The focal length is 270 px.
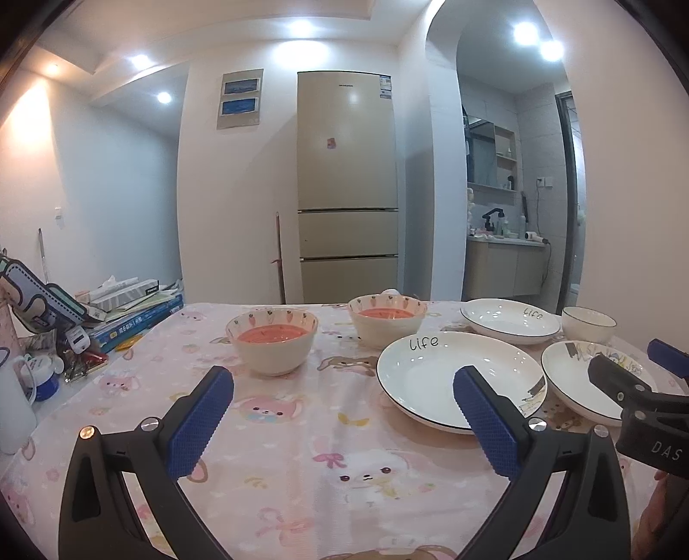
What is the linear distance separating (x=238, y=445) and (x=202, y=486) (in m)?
0.057

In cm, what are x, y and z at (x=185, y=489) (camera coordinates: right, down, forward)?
(-12.5, 15.6, 13.6)

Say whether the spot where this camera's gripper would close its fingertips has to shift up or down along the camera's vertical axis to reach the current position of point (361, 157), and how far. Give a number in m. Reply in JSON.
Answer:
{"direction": "up", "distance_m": 0.709}

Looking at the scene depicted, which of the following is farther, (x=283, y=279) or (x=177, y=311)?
(x=283, y=279)

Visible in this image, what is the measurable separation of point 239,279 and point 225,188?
65.0 centimetres

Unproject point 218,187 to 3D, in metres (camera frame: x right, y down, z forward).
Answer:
(-0.864, -0.712, 1.580)

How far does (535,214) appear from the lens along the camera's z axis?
1.801 m

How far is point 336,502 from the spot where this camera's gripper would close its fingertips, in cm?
11.8

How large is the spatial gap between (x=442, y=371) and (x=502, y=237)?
176.1 centimetres

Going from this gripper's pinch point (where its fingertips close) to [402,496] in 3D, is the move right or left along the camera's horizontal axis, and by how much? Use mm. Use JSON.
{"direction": "right", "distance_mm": 43}

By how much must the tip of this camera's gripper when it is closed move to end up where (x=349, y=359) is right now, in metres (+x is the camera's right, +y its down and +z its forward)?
(0.007, 0.057, 0.219)

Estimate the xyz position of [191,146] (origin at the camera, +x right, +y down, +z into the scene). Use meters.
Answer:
(-1.101, -1.041, 1.463)

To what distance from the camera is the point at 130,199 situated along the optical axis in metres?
2.198

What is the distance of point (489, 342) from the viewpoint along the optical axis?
32.7 cm

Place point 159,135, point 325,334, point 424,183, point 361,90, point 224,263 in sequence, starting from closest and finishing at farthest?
point 325,334, point 361,90, point 424,183, point 224,263, point 159,135

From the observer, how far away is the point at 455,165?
1361 millimetres

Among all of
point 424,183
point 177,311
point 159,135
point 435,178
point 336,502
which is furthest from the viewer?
point 159,135

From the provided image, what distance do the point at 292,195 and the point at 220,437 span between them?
1672mm

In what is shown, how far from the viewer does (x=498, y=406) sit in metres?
0.070

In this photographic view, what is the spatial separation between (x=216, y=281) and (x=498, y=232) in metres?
2.234

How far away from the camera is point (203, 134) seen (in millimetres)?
1457

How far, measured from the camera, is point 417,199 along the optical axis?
1626mm

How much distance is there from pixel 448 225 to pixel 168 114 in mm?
3335

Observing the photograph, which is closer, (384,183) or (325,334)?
(325,334)

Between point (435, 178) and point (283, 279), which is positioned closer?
point (435, 178)

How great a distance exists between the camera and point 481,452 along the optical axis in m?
0.178

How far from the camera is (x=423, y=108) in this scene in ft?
4.355
